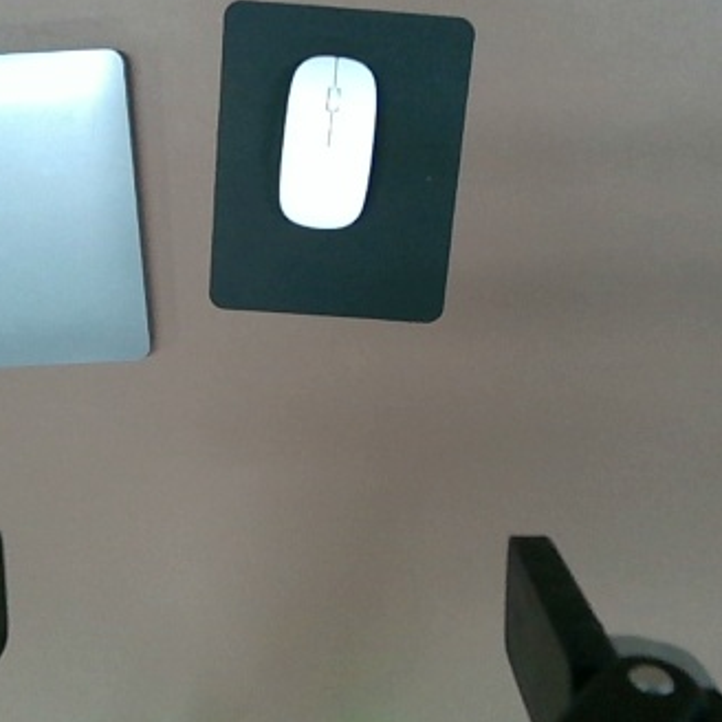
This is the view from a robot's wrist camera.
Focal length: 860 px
What lateral and vertical jog brings the TCP onto the line toward the mouse seen at <329, 144>? Give it in metres. Format: JSON Positive means right and up.
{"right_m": 0.023, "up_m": 0.100}
how far till the fingertips are even with the mouse seen at <329, 144>
Give it in metres. Format: JSON
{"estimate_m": 0.398}
